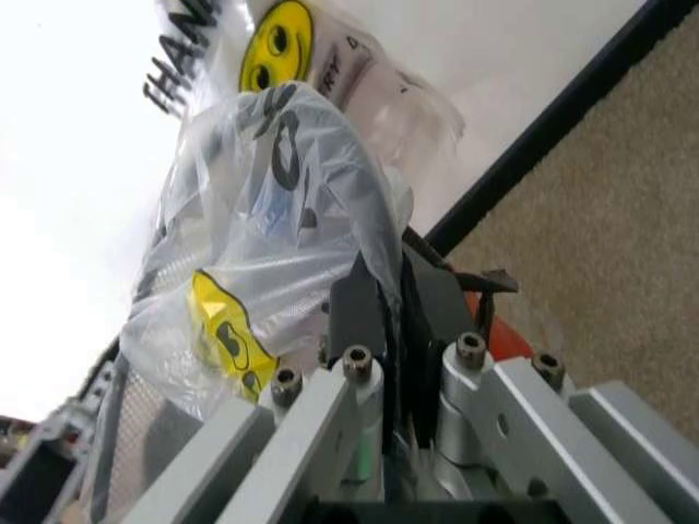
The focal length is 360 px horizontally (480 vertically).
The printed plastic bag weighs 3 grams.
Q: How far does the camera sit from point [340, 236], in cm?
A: 13.8
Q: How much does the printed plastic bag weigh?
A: The printed plastic bag weighs 3 grams.
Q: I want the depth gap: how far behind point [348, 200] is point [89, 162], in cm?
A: 30.7
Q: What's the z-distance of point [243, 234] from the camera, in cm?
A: 16.4
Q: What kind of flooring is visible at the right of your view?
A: Beige or brown carpet
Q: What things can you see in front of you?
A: A plastic bag with yellow smiley faces, gripper fingers, a mesh container, a white surface, carpet and a red object
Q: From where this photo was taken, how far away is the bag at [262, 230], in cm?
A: 15.9
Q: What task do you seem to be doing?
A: Gripping and moving a plastic bag
